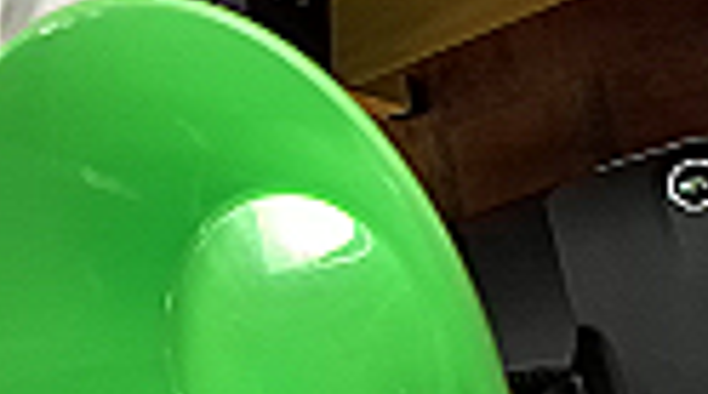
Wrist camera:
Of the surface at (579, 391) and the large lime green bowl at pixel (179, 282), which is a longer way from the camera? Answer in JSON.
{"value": "surface at (579, 391)"}
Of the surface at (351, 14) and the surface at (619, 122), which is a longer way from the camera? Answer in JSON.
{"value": "surface at (619, 122)"}
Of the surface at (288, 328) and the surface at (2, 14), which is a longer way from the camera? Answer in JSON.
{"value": "surface at (2, 14)"}
